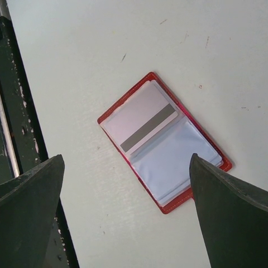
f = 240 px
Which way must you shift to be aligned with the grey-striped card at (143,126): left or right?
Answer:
To center on the grey-striped card at (143,126), the arm must translate right.
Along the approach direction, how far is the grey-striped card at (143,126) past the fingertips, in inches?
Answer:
To be level with the grey-striped card at (143,126), the gripper must still advance 4.9in.
